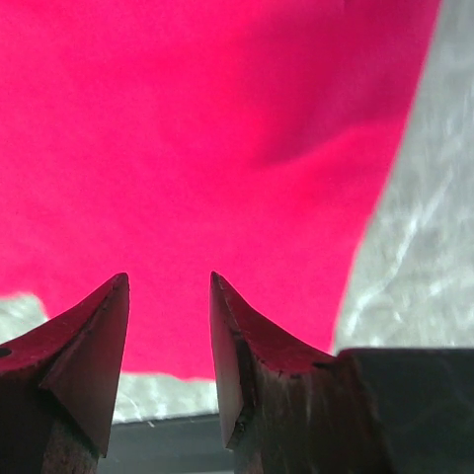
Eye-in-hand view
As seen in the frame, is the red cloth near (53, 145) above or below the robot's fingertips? The red cloth near (53, 145) appears above the robot's fingertips in the frame.
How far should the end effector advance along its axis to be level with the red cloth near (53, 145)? 3.1 inches ahead.
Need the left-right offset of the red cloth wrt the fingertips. Close to 2.4 inches to the left.
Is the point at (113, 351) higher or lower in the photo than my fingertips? In the photo, the point at (113, 351) appears lower than the fingertips.
